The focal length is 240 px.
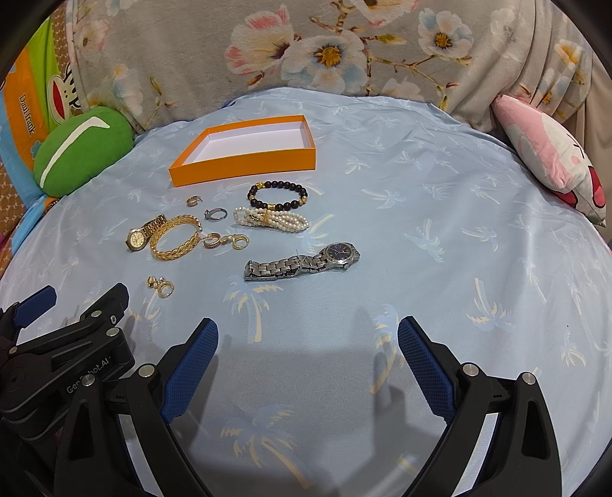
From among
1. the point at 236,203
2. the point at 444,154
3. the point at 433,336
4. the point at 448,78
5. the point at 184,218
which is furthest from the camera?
the point at 448,78

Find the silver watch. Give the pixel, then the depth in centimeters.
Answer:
(306, 262), 17.8 centimeters

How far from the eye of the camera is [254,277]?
0.564 ft

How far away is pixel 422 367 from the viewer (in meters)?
0.083

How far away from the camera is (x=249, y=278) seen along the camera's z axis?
0.566ft

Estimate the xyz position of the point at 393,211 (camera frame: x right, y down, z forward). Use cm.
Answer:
(8.8, -4.8, 23.1)

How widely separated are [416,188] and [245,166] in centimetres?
22.3

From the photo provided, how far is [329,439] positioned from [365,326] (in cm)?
7.5

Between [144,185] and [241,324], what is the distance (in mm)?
326

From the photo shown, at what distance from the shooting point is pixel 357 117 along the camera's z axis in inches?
17.45

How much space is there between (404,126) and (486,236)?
1.070ft

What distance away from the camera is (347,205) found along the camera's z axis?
0.240 metres

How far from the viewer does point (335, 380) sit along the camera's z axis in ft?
0.396

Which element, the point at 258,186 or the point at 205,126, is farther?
the point at 205,126

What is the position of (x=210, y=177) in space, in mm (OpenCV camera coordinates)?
(-132, -109, 293)

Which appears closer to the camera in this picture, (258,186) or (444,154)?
(258,186)

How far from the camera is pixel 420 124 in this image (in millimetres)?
431

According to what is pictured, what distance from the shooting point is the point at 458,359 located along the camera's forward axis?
121mm
